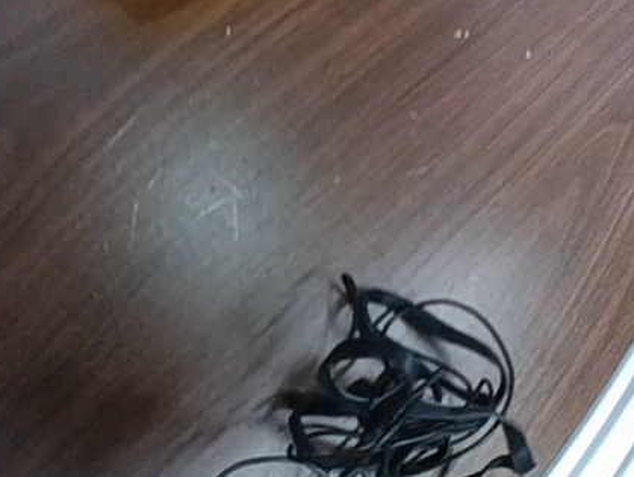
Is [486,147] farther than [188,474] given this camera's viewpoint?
Yes

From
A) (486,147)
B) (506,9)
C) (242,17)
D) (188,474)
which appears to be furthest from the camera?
(506,9)

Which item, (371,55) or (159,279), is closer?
(159,279)

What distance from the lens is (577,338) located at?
0.224m

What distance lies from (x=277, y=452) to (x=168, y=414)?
43 mm

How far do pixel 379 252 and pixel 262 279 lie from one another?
0.048 metres

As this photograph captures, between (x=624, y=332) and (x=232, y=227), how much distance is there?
20.7cm

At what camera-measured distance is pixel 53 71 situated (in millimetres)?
177

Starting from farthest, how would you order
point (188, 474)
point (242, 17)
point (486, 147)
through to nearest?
point (486, 147) → point (242, 17) → point (188, 474)

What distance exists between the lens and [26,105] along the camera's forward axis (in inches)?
6.77

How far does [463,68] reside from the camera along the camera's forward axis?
229 mm

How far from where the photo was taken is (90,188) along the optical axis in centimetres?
17.5

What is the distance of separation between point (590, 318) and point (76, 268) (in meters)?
0.234

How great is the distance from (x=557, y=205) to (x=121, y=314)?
0.202 meters

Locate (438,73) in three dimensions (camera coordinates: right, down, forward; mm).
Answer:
(56, -77, 224)

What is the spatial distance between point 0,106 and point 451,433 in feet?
0.706

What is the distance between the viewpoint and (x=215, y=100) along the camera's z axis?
0.193 meters

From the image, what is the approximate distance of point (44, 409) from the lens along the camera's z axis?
158mm

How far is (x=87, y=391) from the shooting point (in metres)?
0.163

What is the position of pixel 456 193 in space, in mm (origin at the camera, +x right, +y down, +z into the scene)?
(60, -20, 216)

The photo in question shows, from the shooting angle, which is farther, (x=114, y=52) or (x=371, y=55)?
(x=371, y=55)

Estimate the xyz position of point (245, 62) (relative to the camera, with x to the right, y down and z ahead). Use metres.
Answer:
(-0.029, -0.072, 0.199)

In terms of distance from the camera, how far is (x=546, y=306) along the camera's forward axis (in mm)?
221
